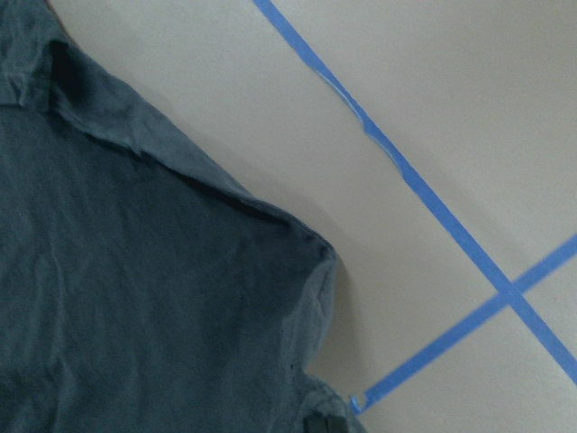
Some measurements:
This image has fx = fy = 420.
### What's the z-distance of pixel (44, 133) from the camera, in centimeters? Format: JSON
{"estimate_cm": 33}

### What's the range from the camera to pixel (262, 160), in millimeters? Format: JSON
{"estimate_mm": 302}

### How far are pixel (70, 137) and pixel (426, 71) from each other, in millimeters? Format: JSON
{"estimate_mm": 270}

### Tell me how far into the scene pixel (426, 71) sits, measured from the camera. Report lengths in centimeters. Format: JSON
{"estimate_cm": 28}

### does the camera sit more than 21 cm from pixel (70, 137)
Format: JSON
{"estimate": true}

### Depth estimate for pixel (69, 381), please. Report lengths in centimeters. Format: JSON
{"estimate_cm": 32}

